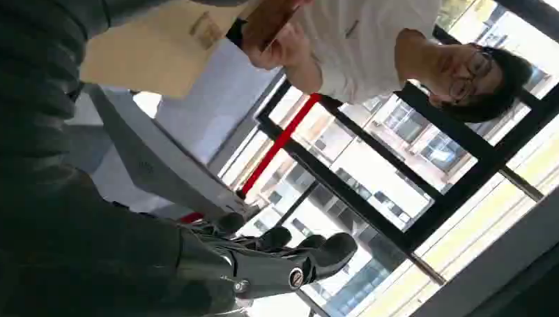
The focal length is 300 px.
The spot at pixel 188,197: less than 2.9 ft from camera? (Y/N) N
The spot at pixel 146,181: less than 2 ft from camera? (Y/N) N
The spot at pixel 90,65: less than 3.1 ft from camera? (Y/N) Y
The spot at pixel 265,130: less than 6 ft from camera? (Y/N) N
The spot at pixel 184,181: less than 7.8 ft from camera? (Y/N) Y
